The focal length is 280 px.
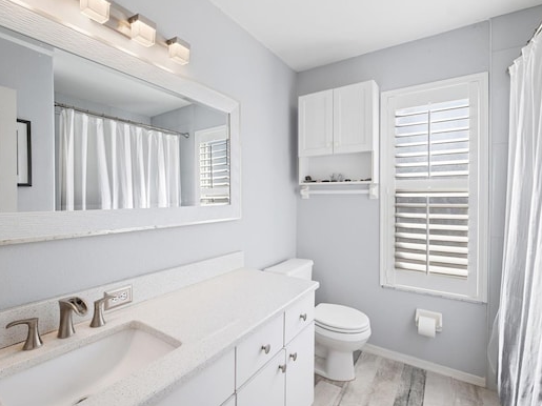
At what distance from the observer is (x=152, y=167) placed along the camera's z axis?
1.39m

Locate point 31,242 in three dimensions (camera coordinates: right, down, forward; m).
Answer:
(-0.85, 0.14, 0.94)

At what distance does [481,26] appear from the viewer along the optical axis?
2.12 meters

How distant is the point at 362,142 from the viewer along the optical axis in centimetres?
232

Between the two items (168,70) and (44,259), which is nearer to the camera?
(44,259)

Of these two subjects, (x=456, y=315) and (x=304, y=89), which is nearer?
(x=456, y=315)

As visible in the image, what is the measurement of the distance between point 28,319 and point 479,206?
260 cm

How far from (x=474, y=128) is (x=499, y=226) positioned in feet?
2.30

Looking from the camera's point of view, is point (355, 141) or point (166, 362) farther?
point (355, 141)

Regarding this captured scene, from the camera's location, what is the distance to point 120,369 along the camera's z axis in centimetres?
104

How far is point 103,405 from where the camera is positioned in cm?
66

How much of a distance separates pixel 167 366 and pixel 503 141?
2412mm

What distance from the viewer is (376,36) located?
2244mm

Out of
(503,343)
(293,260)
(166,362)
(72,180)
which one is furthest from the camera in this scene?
(293,260)

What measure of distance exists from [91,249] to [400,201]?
219 centimetres

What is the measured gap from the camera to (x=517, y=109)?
185 cm

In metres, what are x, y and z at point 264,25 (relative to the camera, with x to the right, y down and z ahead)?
(-0.05, -1.28, 2.03)

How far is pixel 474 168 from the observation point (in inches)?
84.6

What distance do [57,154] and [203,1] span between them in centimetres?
131

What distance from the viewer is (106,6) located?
3.54ft

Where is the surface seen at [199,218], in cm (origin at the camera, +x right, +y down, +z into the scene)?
(-43, 9, 164)

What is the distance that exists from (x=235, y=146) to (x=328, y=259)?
1.41 meters

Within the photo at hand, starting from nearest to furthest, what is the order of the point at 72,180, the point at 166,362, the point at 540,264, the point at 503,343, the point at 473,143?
the point at 166,362, the point at 72,180, the point at 540,264, the point at 503,343, the point at 473,143
